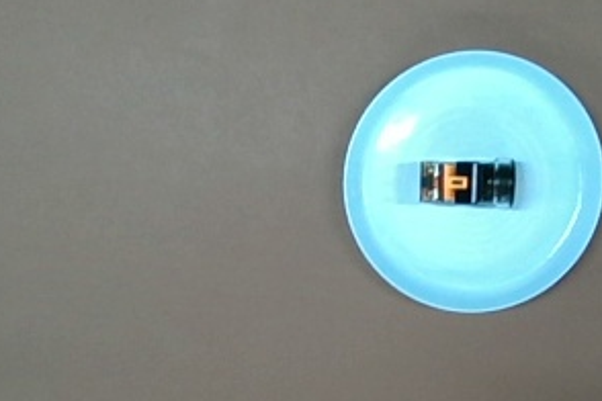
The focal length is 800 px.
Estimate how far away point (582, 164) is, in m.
0.56
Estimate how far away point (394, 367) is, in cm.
61.5
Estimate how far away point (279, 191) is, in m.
0.60
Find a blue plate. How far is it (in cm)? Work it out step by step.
Pixel: (467, 103)
Edges: (474, 52), (474, 312)
Size in pixels = 312 - 52 = 260 px
True size ≈ 18.5 cm
Distance = focal length × true size / size in pixels = 800 × 18.5 / 260 = 56.9 cm
